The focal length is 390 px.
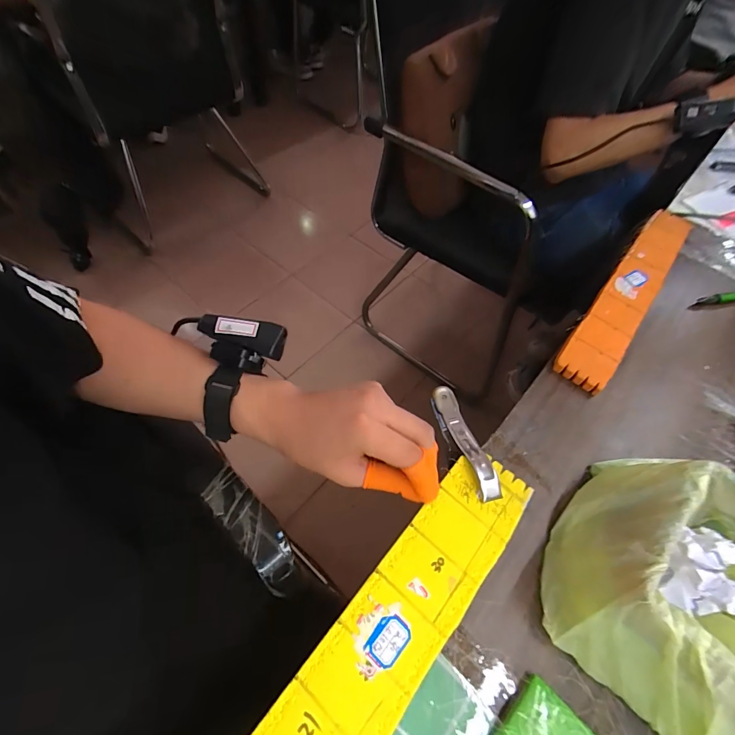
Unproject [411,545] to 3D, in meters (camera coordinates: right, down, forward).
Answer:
(0.033, 0.135, 0.294)

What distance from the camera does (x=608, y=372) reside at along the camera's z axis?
39.7 cm

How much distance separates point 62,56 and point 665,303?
4.594 ft

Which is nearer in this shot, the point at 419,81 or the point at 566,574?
the point at 566,574

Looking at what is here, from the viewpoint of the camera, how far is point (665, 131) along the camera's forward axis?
544 mm

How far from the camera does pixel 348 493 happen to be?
96.5 centimetres

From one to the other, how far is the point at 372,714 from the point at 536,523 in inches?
7.32

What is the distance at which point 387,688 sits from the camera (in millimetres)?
249

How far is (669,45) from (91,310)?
3.162 ft

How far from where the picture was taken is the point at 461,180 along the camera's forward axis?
72.1 centimetres

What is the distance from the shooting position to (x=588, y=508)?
310 mm

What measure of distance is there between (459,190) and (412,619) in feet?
2.341

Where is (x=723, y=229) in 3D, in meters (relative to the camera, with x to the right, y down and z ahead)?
(0.496, -0.192, 0.540)

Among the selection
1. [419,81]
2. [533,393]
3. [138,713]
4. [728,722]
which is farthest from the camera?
[419,81]

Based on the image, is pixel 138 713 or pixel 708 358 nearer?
pixel 138 713

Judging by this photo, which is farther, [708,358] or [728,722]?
[708,358]

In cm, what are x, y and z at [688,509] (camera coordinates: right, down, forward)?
(20.8, 9.2, 25.1)

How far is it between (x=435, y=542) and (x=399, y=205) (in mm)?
709

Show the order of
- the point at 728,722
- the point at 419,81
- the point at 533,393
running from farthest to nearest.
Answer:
the point at 419,81
the point at 533,393
the point at 728,722

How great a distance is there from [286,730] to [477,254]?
818 millimetres

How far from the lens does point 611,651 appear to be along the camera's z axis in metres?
0.248

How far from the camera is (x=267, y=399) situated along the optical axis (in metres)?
0.322

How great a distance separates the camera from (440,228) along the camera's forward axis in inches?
32.83
